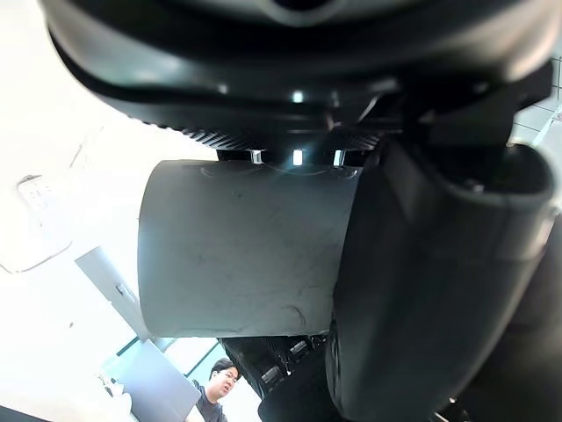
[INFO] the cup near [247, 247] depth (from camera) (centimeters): 7.3
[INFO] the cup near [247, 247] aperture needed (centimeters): 5.7
